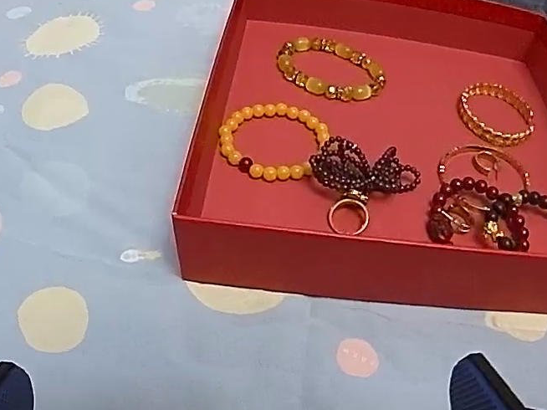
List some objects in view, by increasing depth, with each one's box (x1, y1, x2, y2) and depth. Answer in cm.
1. purple beaded jewelry: [309, 136, 421, 236]; 27.2 cm
2. gold bracelet: [275, 37, 386, 101]; 33.7 cm

